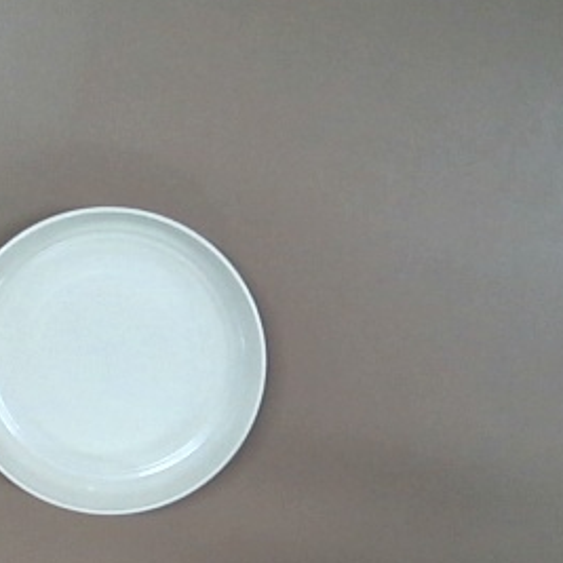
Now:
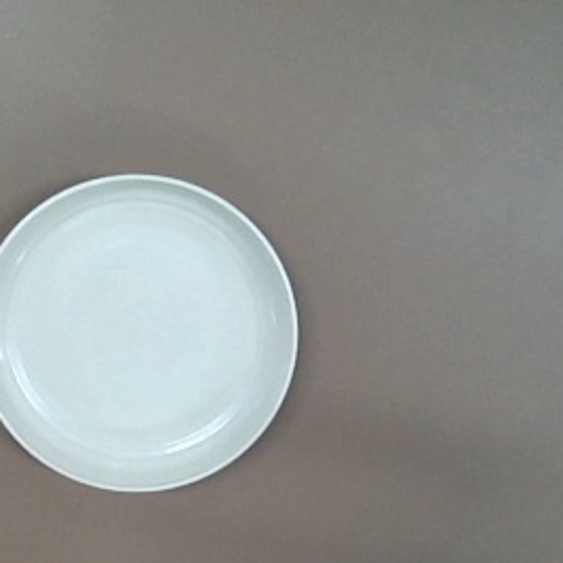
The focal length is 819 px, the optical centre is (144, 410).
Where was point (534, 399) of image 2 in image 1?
[496, 419]
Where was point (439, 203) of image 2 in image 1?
[399, 232]
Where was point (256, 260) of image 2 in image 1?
[224, 288]
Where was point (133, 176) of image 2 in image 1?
[105, 208]
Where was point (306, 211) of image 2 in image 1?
[273, 241]
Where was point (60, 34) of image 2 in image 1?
[33, 74]
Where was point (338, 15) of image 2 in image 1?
[299, 55]
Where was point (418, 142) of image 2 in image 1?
[378, 174]
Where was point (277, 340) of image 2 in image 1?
[246, 365]
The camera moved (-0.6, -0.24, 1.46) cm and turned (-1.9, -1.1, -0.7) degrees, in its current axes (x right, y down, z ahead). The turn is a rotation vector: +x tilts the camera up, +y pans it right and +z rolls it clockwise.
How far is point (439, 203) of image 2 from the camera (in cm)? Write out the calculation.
Same point in image 1: (399, 232)
Lens distortion: small
With the camera's turn undone = (399, 232) rotated by (1.9, 1.1, 0.7) degrees = (421, 205)
Disparity in x = 421 − 439 = -18 px
Pixels from centre = 421 − 144 = 277 px
Depth = (focal length × move right − pixels from centre × move ahead) / disparity = (819 × (-0.6) − 277 × 1.46) / (-18) = (-491.4 − 404.42) / (-18) = -895.82 / (-18) = 49.8 cm
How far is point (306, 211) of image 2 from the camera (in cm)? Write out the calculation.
Same point in image 1: (273, 241)
Lens distortion: small
With the camera's turn undone = (273, 241) rotated by (1.9, 1.1, 0.7) degrees = (292, 214)
Disparity in x = 292 − 306 = -14 px
Pixels from centre = 292 − 144 = 148 px
Depth = (focal length × move right − pixels from centre × move ahead) / disparity = (819 × (-0.6) − 148 × 1.46) / (-14) = (-491.4 − 216.08) / (-14) = -707.48 / (-14) = 50.5 cm
